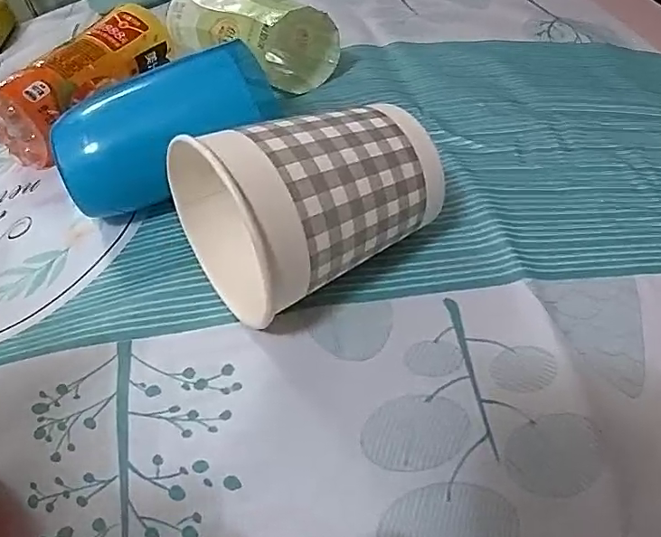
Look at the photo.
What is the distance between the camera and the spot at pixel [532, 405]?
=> 0.176 m.
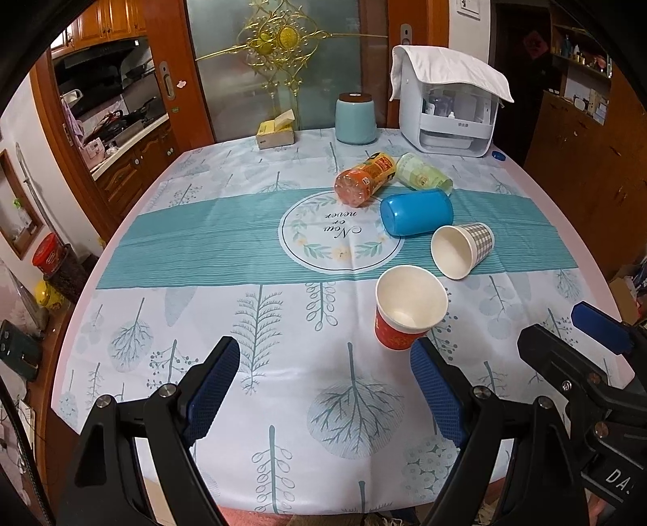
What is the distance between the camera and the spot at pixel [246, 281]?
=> 0.333 m.
